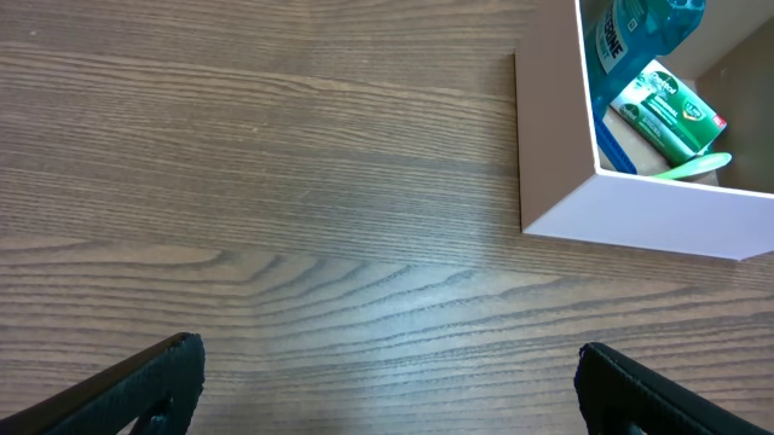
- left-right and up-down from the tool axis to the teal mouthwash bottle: 15.8cm to the right, 7.2cm up
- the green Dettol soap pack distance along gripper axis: 26.7cm
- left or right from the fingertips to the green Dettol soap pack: right
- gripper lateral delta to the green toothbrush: 27.1cm to the right
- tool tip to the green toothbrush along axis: 23.9cm
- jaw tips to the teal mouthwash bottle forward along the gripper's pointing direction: 19.9cm
